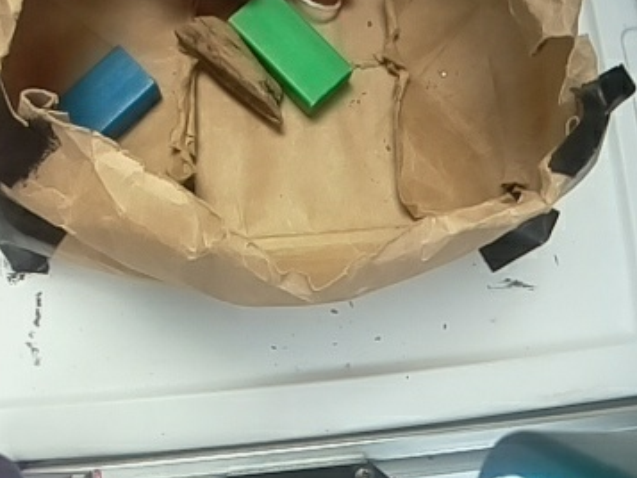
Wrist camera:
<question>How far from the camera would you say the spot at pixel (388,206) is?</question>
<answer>approximately 0.319 metres</answer>
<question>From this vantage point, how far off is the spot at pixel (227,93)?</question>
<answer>approximately 0.315 metres</answer>
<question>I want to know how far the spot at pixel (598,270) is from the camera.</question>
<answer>approximately 0.320 metres</answer>
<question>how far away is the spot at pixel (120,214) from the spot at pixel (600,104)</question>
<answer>approximately 0.156 metres</answer>
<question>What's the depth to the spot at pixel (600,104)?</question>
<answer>approximately 0.199 metres</answer>
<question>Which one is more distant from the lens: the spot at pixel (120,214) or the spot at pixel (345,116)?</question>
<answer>the spot at pixel (345,116)</answer>
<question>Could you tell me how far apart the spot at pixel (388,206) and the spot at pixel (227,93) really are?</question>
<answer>approximately 0.104 metres</answer>
